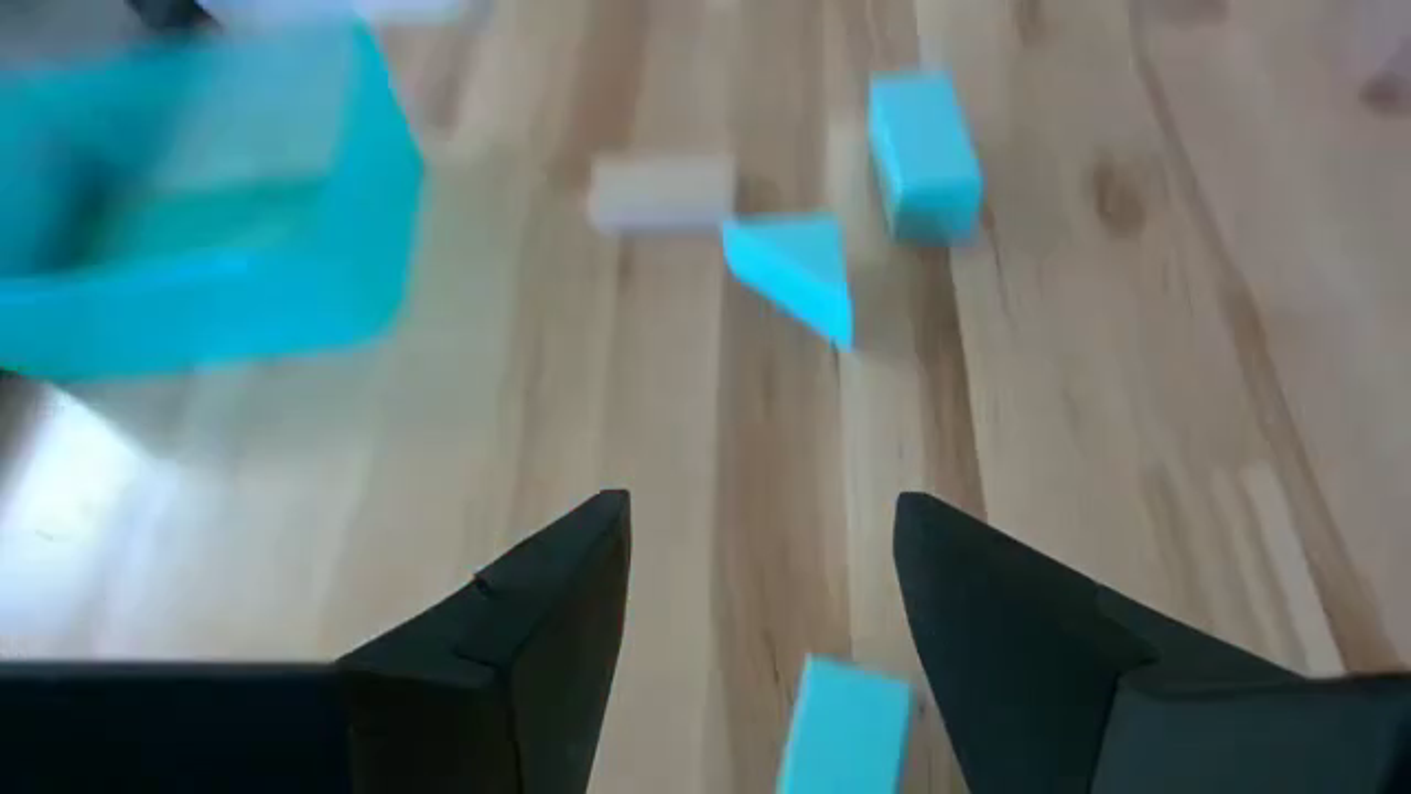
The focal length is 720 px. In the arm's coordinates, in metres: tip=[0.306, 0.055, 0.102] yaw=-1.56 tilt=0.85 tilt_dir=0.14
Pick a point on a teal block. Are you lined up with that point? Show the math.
Teal block: at (845, 724)
Going straight down, the gripper lands at: (807, 654)
Error right in the picture: about 0.010 m
Error up in the picture: about -0.020 m
Picture right, in the arm's axes = (cos(yaw), sin(yaw)) = (cos(-1.56), sin(-1.56)) = (0.011, -1.000)
Picture up, in the arm's axes = (-sin(yaw), cos(yaw)) = (1.000, 0.011)
Move = error right * picture right + error up * picture up = 0.010 * (0.011, -1.000) + (-0.020) * (1.000, 0.011) = (-0.020, -0.010) m
Target = tip + move = (0.306, 0.055) + (-0.020, -0.010) = (0.286, 0.045) m
Length of the move = sqrt((-0.020)^2 + (-0.010)^2) = 0.022 m
Lined up (within 0.02 m)? 0.022 >= 0.02, so no
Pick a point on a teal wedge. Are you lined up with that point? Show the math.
Teal wedge: at (799, 270)
Going straight down, the gripper lands at: (807, 654)
Error right in the picture: about 0.006 m
Error up in the picture: about 0.121 m
Picture right, in the arm's axes = (cos(yaw), sin(yaw)) = (cos(-1.56), sin(-1.56)) = (0.011, -1.000)
Picture up, in the arm's axes = (-sin(yaw), cos(yaw)) = (1.000, 0.011)
Move = error right * picture right + error up * picture up = 0.006 * (0.011, -1.000) + 0.121 * (1.000, 0.011) = (0.121, -0.005) m
Target = tip + move = (0.306, 0.055) + (0.121, -0.005) = (0.427, 0.050) m
Length of the move = sqrt(0.121^2 + (-0.005)^2) = 0.121 m
Lined up (within 0.02 m)? 0.121 >= 0.02, so no
